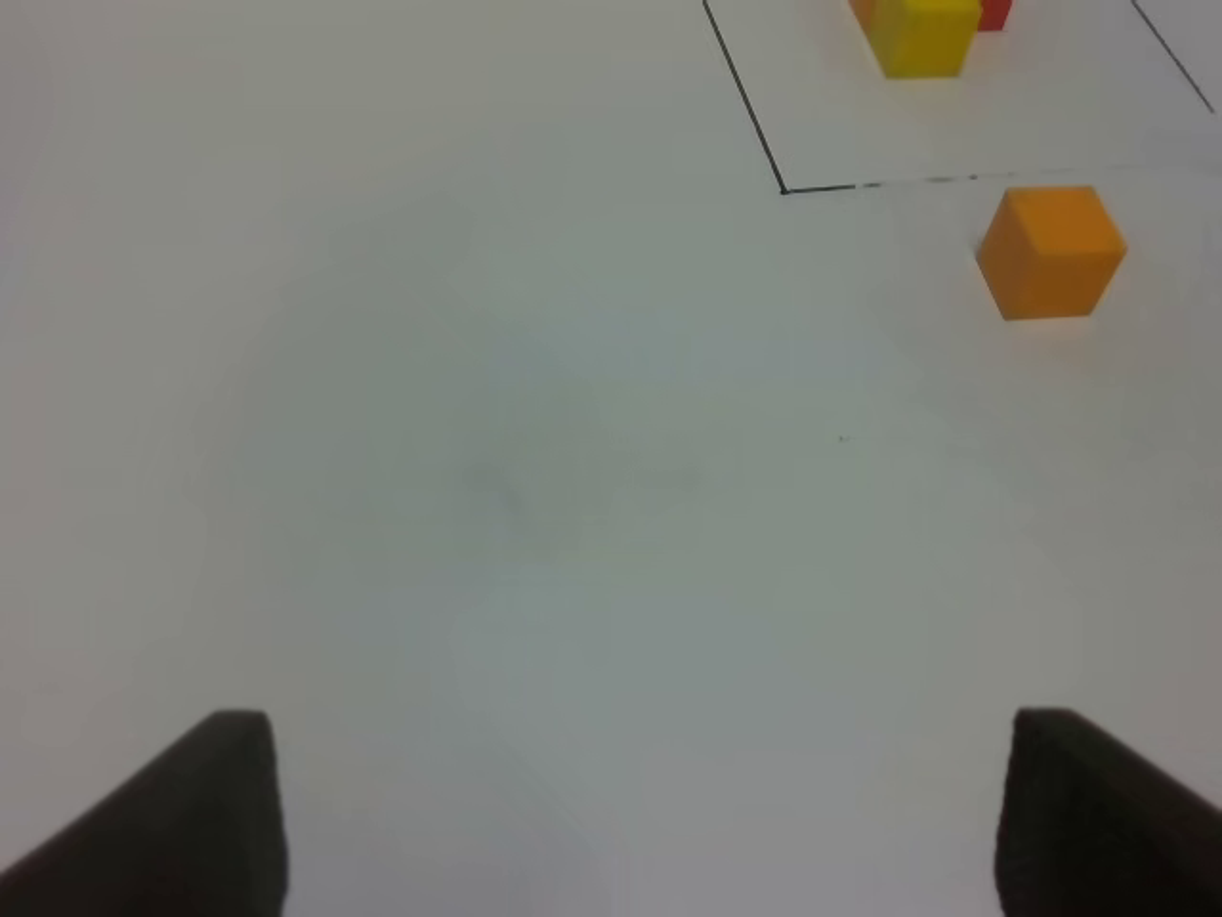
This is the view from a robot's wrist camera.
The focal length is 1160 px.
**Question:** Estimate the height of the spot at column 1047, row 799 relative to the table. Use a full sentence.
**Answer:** Relative to the table, the height of the spot at column 1047, row 799 is 24.8 centimetres.

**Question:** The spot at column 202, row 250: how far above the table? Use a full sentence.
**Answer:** Relative to the table, the height of the spot at column 202, row 250 is 0.0 centimetres.

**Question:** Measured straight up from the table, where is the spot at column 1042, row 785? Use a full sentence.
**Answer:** The spot at column 1042, row 785 is 24.7 centimetres above the table.

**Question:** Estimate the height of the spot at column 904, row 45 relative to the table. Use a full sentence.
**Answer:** Measured up from the table, the spot at column 904, row 45 is at 1.8 centimetres.

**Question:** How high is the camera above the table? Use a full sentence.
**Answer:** The camera is 35.4 centimetres above the table.

